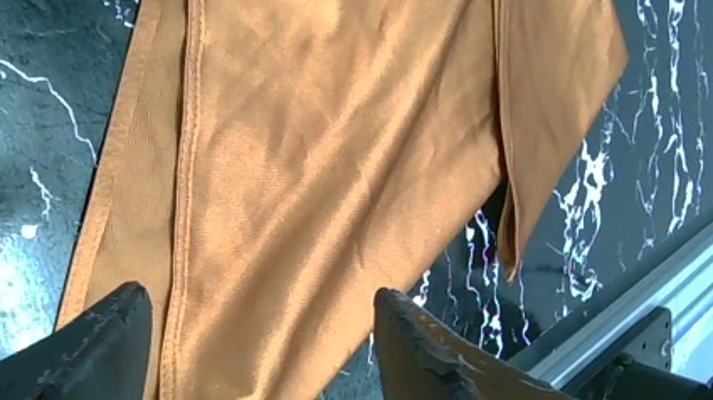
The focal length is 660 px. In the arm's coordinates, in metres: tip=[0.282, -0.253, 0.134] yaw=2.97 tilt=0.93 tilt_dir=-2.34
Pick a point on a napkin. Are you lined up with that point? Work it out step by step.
Napkin: pixel (357, 59)
Where the gripper would land if lowered straight down: (72, 230)
Error right in the picture ≈ 0.142 m
Error up in the picture ≈ 0.071 m
Picture right, in the arm's axes = (cos(yaw), sin(yaw)) = (cos(2.97), sin(2.97)) = (-0.985, 0.171)
Picture up, in the arm's axes = (-sin(yaw), cos(yaw)) = (-0.171, -0.985)
Move = error right × picture right + error up × picture up = 0.142 × (-0.985, 0.171) + 0.071 × (-0.171, -0.985) = (-0.152, -0.046) m
Goal = tip + move = (0.282, -0.253) + (-0.152, -0.046) = (0.130, -0.299) m
Distance to move = √((-0.152)² + (-0.046)²) = 0.159 m
Lined up (within 0.02 m)? 0.159 ≥ 0.02, so no
